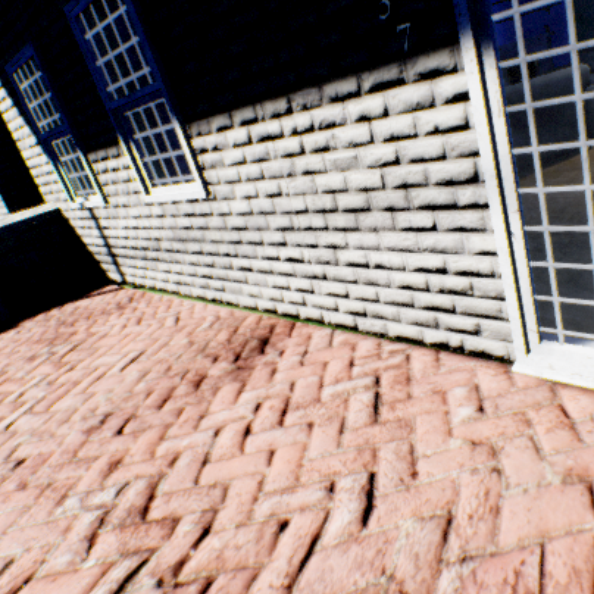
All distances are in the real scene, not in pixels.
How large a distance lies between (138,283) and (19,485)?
303cm

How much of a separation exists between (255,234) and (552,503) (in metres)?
2.44

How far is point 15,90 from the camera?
18.1 ft

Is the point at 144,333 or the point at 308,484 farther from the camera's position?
the point at 144,333

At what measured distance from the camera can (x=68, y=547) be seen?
7.52ft

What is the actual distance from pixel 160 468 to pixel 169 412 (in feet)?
1.64

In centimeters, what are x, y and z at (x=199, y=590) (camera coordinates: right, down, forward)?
(-33, 104, 187)

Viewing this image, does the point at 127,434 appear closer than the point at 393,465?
No

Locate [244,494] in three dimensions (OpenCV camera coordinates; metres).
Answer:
(-0.21, 0.85, 2.21)

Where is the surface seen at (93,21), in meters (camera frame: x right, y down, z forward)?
(-1.62, -2.23, 3.86)

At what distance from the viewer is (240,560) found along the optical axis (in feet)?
6.29

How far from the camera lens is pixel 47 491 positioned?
2712 millimetres

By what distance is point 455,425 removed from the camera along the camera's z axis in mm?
2150

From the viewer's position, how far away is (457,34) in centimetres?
167

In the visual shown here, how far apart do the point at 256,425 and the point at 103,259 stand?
4.23m

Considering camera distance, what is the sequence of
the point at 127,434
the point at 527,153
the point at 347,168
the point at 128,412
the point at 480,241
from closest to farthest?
the point at 480,241, the point at 347,168, the point at 127,434, the point at 128,412, the point at 527,153

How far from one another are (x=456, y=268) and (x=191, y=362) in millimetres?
2110

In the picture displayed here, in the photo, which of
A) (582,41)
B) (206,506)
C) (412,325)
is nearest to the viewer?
(206,506)

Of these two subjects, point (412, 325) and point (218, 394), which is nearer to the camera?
point (412, 325)

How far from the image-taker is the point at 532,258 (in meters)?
3.15

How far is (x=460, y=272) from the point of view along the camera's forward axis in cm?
223

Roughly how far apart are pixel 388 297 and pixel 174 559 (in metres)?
1.57

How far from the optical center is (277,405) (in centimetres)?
276
